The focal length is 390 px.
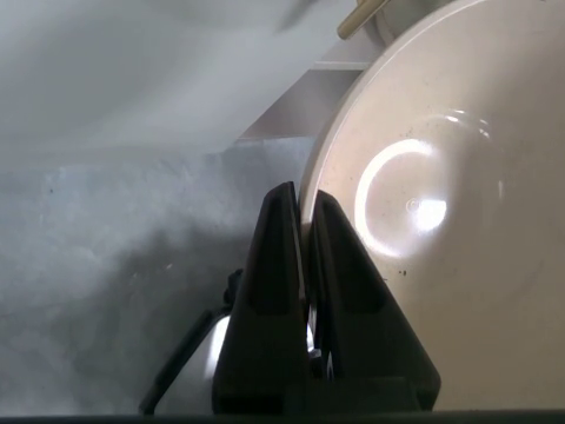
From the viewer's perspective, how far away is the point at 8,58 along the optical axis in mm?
220

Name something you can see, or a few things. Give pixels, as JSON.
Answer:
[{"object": "large bowl", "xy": [486, 212]}]

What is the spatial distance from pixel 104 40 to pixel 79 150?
257 millimetres

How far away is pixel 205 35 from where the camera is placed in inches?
9.63

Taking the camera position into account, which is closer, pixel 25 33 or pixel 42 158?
pixel 25 33

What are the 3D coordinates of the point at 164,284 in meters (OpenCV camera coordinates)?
(-0.219, 0.134, 0.706)

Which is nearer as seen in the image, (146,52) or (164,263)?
(146,52)

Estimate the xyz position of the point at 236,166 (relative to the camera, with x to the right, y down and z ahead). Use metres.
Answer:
(-0.094, -0.092, 0.778)

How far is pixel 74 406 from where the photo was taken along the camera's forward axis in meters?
0.637

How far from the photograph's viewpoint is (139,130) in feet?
1.373

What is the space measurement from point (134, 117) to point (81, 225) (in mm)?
363

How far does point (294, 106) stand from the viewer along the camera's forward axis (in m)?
0.703

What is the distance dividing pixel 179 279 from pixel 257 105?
41.9 cm

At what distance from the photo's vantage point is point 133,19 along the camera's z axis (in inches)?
8.27

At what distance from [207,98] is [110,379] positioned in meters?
0.552

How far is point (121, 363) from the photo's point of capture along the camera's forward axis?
0.669 metres

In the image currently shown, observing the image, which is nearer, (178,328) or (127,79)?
(127,79)

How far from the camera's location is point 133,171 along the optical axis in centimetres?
69.6
